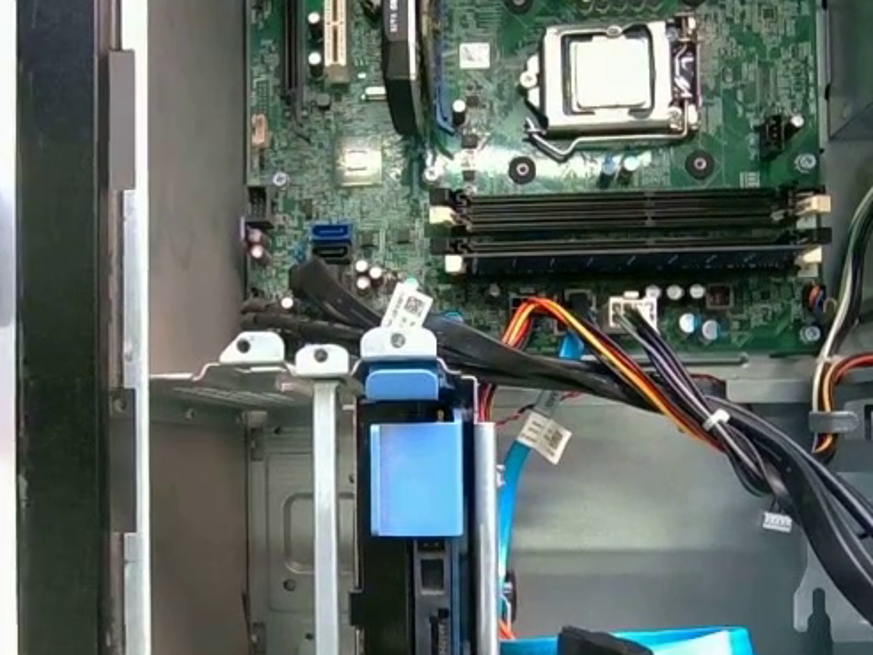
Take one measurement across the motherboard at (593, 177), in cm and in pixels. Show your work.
Physical size ≈ 24.5 cm
Edge pixels: (247, 177), (820, 177)
Size in the image = 820 - 247 = 573 px
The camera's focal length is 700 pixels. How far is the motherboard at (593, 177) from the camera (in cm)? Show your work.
Distance from the camera = focal length × physical size / size in the image = 700 × 24.5 / 573 = 29.9 cm
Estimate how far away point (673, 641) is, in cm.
12.4
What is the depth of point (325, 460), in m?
0.166
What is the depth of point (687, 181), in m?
0.296
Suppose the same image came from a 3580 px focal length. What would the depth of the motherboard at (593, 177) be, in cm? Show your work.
Distance from the camera = focal length × physical size / size in the image = 3580 × 24.5 / 573 = 153.1 cm
